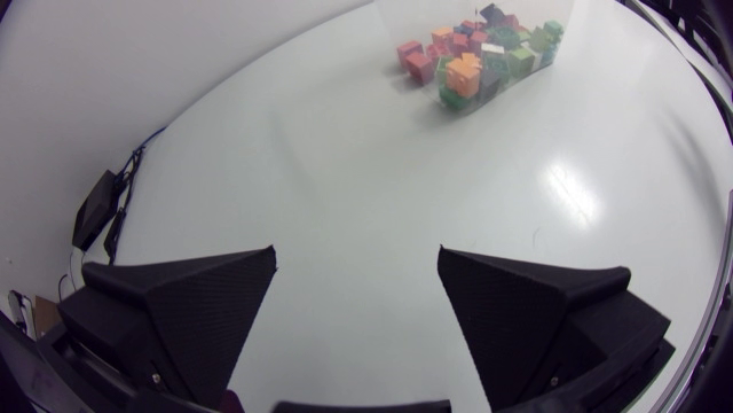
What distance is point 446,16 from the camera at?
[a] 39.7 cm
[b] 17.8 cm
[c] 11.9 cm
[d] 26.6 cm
[b] 17.8 cm
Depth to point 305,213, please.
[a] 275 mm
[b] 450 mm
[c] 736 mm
[a] 275 mm
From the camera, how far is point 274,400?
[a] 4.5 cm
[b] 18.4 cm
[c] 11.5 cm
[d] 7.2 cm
[b] 18.4 cm
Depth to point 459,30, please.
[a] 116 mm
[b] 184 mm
[b] 184 mm
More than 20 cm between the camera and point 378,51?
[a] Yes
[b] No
[a] Yes
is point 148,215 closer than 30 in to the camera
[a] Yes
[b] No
[a] Yes
